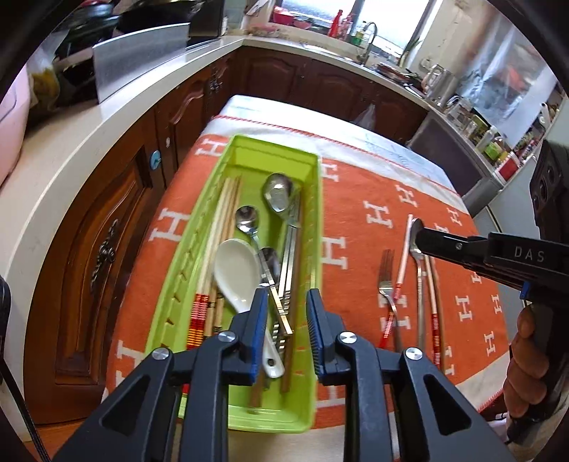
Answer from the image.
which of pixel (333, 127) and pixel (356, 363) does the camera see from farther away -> pixel (333, 127)
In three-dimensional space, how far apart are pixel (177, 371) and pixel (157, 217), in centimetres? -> 19.4
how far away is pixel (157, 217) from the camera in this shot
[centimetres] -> 21.1
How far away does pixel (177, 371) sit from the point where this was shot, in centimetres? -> 6.3
